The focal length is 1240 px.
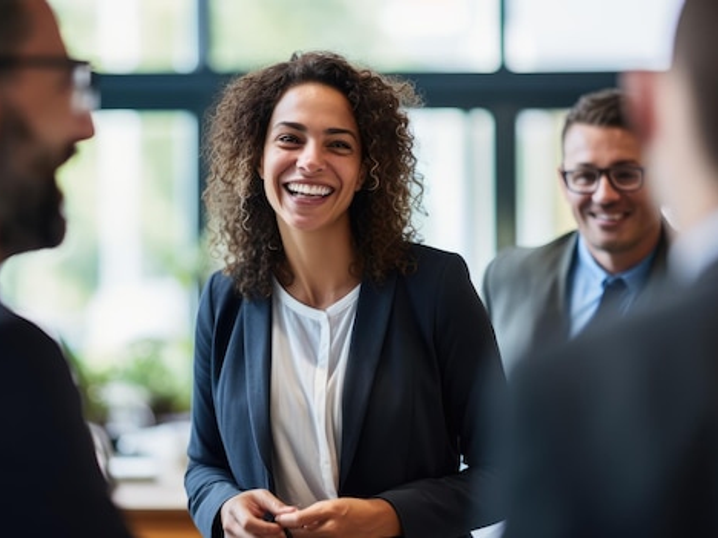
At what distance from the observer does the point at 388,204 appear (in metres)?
2.41

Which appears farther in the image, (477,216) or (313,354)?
(477,216)

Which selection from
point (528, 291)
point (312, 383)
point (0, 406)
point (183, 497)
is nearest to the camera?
point (0, 406)

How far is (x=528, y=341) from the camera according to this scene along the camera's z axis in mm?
3201

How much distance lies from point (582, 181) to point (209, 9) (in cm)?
357

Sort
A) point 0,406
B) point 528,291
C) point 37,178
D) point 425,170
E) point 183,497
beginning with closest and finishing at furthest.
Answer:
1. point 0,406
2. point 37,178
3. point 528,291
4. point 183,497
5. point 425,170

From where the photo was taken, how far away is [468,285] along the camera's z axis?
91.0 inches

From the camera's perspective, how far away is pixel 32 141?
1.20 m

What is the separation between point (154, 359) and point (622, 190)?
127 inches

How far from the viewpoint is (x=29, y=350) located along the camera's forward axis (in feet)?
3.47

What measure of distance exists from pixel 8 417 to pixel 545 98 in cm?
546

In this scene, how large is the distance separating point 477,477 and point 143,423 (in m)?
3.41

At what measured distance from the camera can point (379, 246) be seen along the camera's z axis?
7.81ft

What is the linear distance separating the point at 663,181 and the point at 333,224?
140 cm

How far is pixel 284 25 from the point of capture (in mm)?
6306

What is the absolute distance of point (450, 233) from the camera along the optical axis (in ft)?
20.8

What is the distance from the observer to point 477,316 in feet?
7.52

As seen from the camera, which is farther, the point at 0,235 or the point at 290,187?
the point at 290,187

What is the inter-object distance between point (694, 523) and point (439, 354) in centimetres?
136

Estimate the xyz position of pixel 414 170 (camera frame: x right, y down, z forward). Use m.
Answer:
(0.12, -0.20, 2.58)

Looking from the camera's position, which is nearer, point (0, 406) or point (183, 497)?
point (0, 406)

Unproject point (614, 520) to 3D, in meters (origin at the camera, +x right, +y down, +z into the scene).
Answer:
(0.19, 0.19, 0.93)

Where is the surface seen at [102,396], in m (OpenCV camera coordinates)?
(-1.16, 0.58, 5.56)
